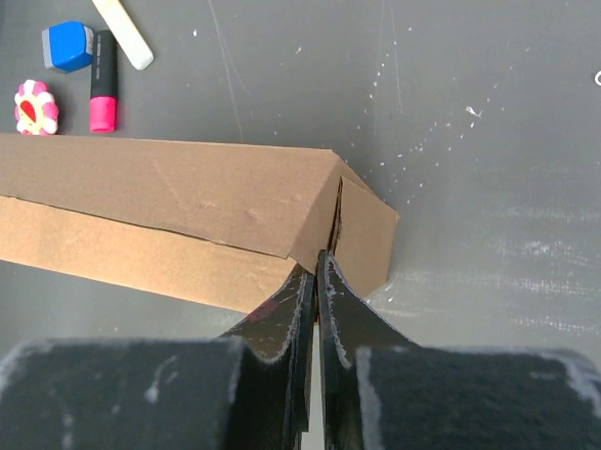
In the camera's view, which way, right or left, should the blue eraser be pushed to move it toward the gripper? right
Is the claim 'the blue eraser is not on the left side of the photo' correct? no
